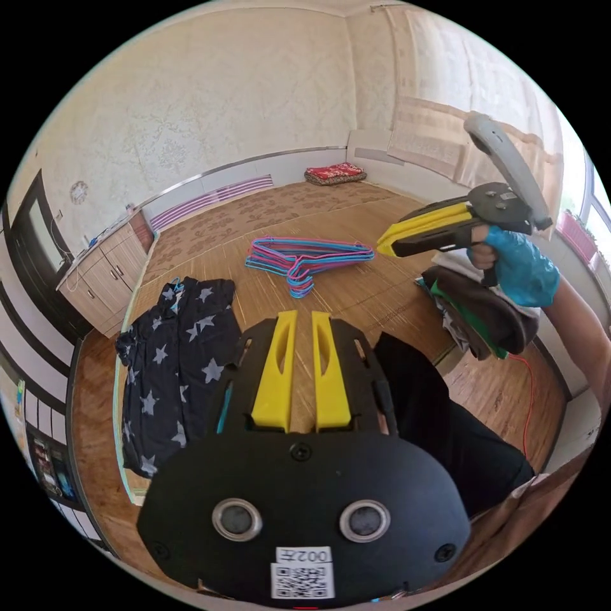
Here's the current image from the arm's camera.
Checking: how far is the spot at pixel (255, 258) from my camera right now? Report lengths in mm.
656
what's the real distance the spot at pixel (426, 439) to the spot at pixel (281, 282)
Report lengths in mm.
588
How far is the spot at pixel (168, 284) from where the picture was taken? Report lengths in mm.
633
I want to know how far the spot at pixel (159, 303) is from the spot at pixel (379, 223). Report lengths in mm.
1118
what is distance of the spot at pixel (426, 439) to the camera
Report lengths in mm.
254
